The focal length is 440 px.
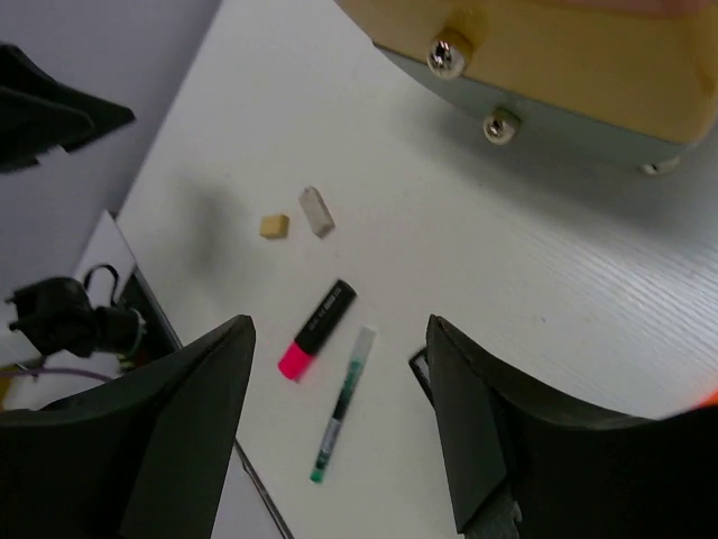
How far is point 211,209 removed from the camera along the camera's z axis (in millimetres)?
584

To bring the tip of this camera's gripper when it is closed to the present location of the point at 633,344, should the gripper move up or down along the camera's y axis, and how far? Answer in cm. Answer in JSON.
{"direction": "down", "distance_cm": 2.4}

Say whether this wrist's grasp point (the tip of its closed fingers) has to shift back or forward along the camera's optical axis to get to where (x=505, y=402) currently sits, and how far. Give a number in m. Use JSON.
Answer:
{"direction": "back", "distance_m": 0.071}

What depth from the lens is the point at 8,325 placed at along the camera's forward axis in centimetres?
47.8

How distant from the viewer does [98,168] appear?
2.467 ft

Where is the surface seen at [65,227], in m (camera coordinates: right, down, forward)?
(-0.521, -0.087, 0.771)

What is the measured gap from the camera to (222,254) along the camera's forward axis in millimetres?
545

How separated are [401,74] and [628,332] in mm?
304

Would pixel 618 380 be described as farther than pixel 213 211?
No

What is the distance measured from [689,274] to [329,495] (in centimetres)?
31.3

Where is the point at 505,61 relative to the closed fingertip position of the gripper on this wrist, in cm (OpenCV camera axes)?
(7.5, -11.8, 5.6)

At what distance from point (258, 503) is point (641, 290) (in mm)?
373

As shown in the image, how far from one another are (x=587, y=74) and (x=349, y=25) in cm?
38.0

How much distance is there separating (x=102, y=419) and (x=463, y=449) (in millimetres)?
75

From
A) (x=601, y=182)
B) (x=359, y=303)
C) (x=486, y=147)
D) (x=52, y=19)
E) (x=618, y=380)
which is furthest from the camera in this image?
(x=52, y=19)

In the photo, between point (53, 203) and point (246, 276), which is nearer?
point (246, 276)

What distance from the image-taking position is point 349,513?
14.09 inches

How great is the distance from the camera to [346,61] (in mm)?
476

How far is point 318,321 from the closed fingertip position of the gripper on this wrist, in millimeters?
258

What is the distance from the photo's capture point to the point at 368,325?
38.6 cm

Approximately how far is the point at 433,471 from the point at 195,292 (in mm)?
381

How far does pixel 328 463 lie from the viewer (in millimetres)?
382

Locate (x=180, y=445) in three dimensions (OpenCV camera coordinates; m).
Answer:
(-0.036, 0.034, 0.088)

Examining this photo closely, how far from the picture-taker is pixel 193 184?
0.627 metres

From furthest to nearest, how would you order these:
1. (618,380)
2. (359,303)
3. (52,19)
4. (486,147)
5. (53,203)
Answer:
(53,203) > (52,19) > (359,303) > (486,147) > (618,380)

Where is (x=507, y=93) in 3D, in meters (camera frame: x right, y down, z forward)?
(0.081, -0.100, 0.240)
